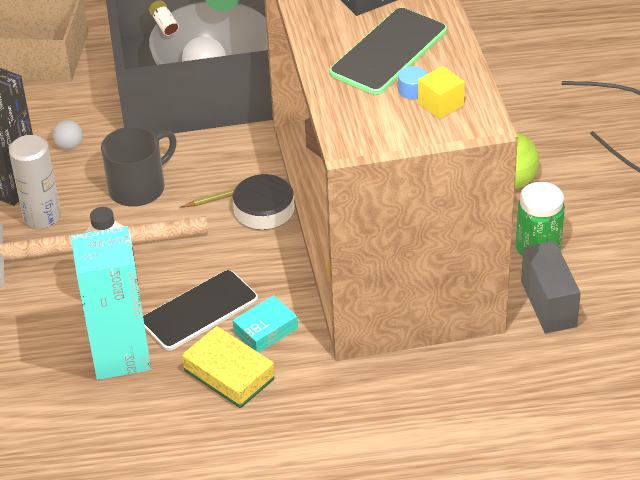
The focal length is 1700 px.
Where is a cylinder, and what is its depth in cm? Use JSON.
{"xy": [410, 81], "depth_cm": 202.5}
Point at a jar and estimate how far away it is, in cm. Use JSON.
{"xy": [539, 215], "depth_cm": 223.5}
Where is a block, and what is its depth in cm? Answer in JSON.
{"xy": [550, 287], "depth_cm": 217.0}
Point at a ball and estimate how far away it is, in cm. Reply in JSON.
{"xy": [67, 134], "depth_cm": 246.9}
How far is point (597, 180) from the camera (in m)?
2.410
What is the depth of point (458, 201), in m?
2.027
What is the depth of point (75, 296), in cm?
228.2
